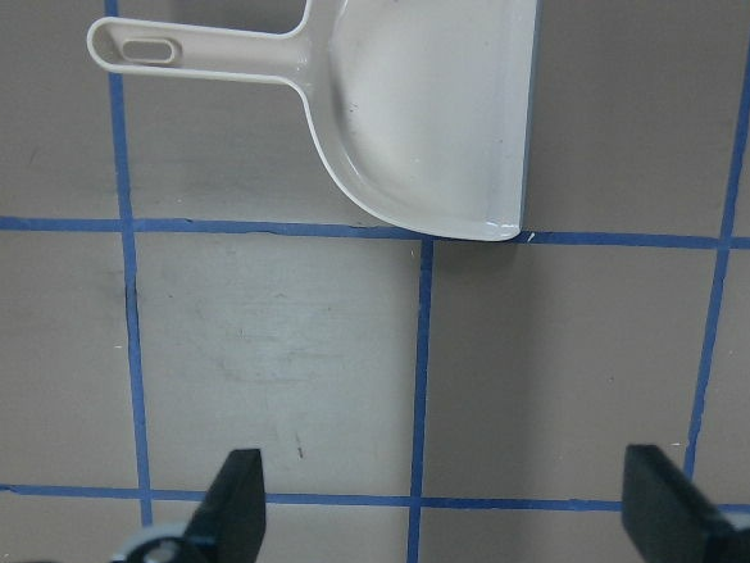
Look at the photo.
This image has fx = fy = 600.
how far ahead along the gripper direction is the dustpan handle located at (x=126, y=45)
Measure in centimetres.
24.5 centimetres in the pointing direction.
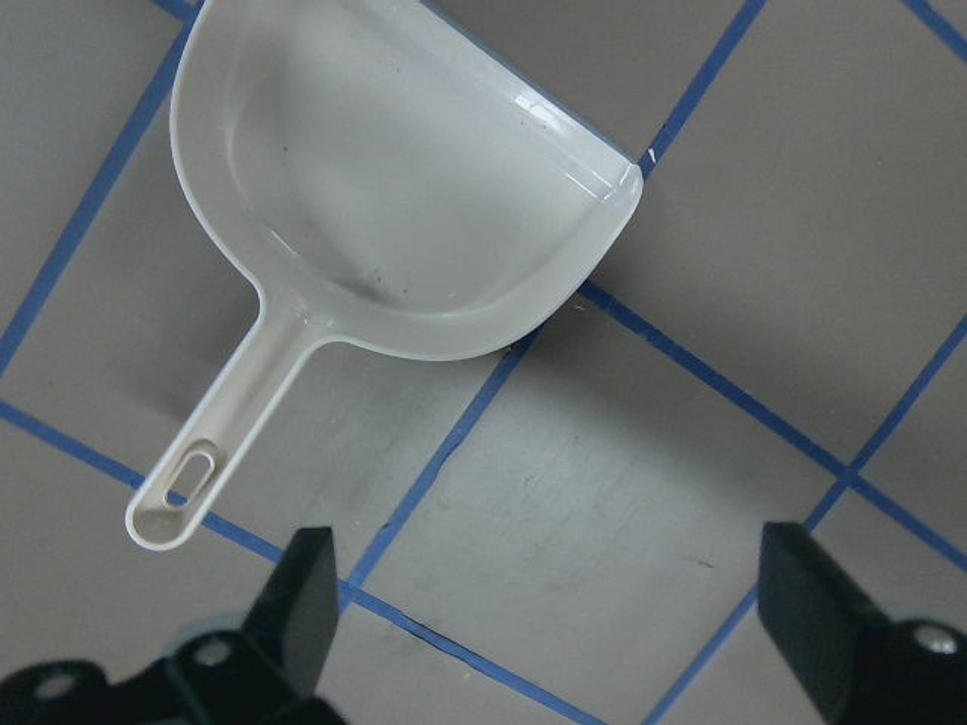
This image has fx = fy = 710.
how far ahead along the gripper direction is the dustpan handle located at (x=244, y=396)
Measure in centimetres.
18.3 centimetres in the pointing direction.
